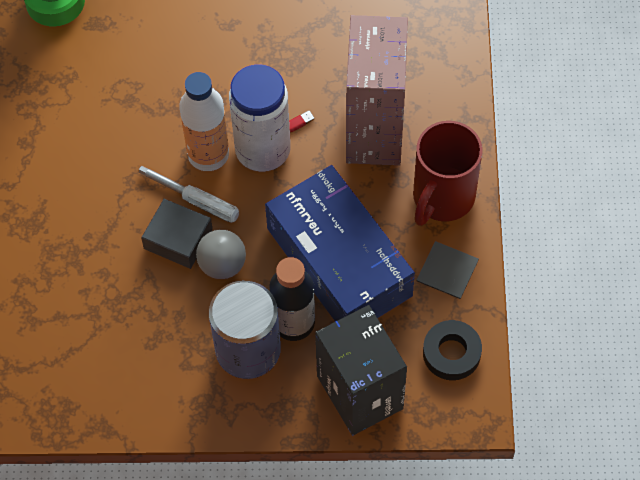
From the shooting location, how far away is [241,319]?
1.812 meters

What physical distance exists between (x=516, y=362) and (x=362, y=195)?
680 millimetres

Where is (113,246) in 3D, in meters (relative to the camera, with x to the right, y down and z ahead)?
(-0.241, 0.008, 1.975)

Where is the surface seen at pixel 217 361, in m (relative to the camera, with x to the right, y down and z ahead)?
(-0.116, 0.137, 1.909)

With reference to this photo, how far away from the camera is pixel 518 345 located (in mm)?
2598

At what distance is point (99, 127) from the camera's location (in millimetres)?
2047

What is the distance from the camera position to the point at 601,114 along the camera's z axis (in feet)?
9.116

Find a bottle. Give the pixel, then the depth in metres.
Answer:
(293, 299), 1.827 metres

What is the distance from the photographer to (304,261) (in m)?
1.905

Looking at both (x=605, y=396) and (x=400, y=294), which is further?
(x=605, y=396)

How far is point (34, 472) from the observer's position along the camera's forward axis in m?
2.517

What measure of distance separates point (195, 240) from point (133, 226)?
90mm

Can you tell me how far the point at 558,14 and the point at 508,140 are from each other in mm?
263

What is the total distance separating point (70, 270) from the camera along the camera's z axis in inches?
77.26

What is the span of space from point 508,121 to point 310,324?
3.195 ft

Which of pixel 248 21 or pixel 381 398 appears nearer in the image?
pixel 381 398

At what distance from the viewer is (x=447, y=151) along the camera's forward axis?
1979mm

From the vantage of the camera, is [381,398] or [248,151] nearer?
[381,398]
